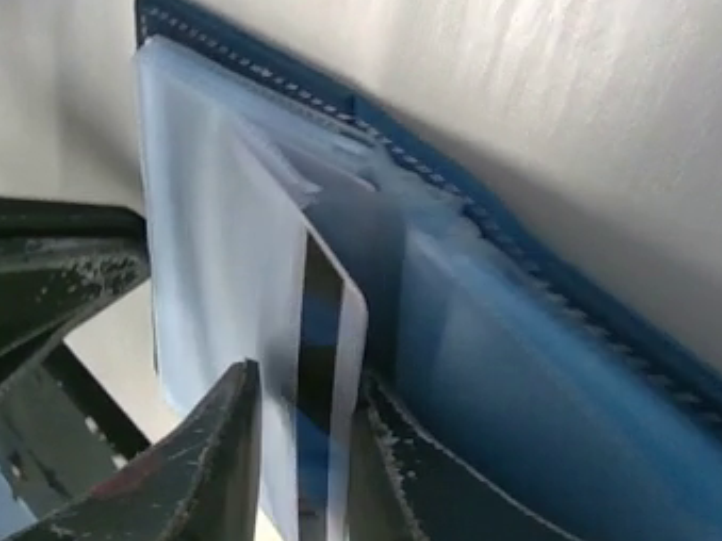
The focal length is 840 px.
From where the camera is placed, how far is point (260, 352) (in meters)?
0.148

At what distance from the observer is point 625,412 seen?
0.315 ft

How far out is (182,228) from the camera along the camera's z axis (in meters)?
0.159

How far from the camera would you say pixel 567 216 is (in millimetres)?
109

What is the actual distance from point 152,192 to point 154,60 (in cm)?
2.8

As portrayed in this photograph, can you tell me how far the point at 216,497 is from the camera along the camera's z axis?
86 millimetres

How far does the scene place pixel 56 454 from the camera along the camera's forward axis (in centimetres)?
31.6

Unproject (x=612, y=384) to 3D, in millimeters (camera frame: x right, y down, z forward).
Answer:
(29, 13, 98)

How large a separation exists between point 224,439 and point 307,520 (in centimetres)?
5.5

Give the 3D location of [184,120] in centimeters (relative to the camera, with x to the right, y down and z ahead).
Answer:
(-3.1, -2.7, 14.6)

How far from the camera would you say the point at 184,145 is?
5.87 inches

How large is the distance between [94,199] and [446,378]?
129 millimetres

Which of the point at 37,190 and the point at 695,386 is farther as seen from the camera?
the point at 37,190

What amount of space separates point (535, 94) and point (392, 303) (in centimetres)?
3.5

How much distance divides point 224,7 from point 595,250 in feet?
0.256

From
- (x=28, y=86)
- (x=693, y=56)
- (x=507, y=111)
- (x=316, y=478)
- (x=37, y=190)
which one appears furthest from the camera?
(x=37, y=190)

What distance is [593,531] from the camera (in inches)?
4.07

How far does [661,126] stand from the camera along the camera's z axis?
0.095 metres

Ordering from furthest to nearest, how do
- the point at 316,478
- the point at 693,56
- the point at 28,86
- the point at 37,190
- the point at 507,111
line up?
the point at 37,190 → the point at 28,86 → the point at 316,478 → the point at 507,111 → the point at 693,56

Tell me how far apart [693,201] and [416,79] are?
4.2cm

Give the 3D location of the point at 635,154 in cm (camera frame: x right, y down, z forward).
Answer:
(3.2, -1.4, 9.9)

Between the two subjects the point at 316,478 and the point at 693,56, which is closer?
the point at 693,56
